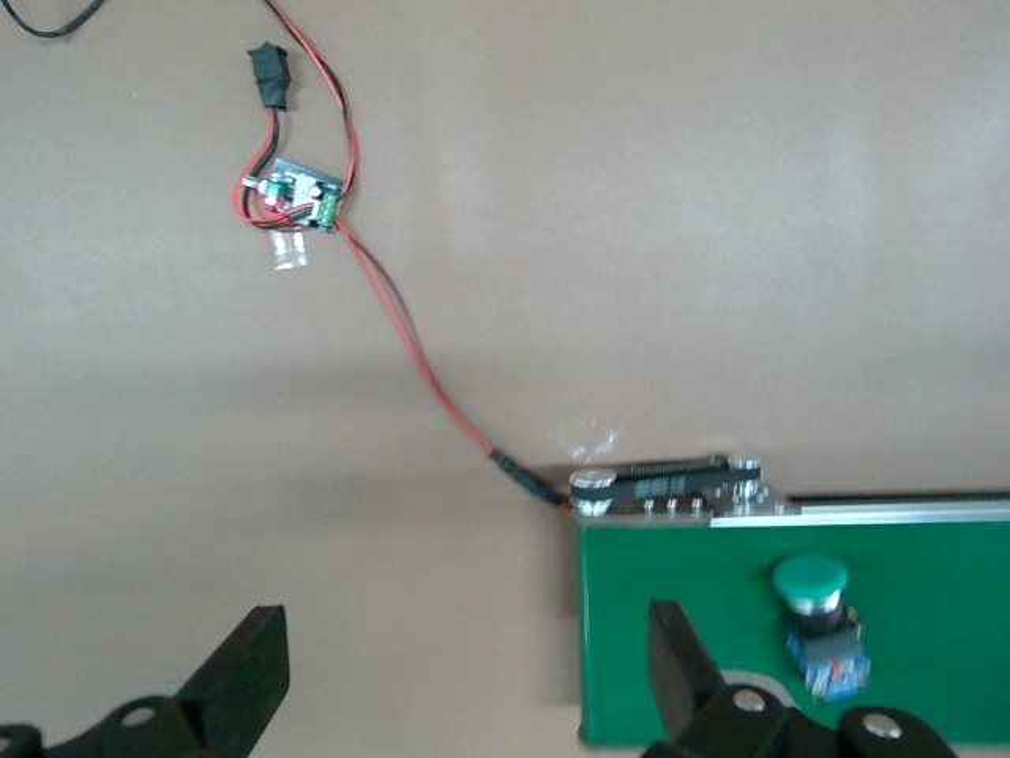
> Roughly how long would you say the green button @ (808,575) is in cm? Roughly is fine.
about 4 centimeters
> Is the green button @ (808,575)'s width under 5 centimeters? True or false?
true
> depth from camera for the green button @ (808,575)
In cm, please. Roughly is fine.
about 36 centimeters
